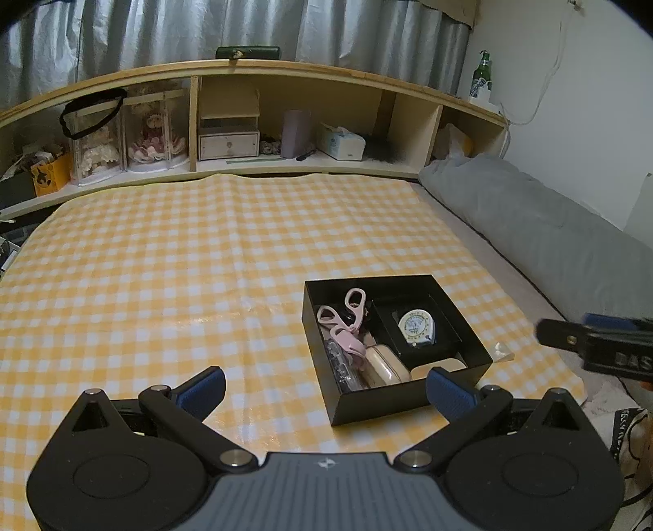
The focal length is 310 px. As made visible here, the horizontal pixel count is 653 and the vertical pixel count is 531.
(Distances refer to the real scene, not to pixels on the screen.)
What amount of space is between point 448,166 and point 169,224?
0.767m

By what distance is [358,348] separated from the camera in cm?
33.2

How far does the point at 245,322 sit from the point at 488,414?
36.8cm

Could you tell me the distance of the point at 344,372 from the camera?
0.296m

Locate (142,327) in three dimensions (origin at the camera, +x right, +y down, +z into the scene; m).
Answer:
(-0.249, 0.040, 0.363)

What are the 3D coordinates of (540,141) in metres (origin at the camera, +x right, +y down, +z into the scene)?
(0.744, -0.539, 0.751)

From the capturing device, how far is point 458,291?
53.1 centimetres

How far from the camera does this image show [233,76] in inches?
26.46

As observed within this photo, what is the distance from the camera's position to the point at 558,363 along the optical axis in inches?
16.37

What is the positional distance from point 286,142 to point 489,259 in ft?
2.052

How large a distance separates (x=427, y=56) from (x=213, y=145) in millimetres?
883

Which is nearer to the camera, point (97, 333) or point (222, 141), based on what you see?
point (97, 333)

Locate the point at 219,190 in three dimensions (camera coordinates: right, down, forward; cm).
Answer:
(-23.7, -24.2, 62.8)

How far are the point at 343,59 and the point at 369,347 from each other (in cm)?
99.7

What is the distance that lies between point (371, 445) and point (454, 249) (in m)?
0.500

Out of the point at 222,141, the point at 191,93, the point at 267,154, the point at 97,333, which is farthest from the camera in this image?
the point at 267,154

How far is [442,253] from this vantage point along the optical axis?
2.032 feet

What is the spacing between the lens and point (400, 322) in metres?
0.422

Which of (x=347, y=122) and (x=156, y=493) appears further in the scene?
(x=347, y=122)

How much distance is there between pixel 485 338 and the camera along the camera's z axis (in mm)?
447

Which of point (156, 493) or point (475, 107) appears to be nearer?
point (156, 493)

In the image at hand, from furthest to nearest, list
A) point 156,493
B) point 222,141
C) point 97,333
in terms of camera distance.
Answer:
point 222,141 → point 97,333 → point 156,493

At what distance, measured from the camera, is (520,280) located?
609 mm
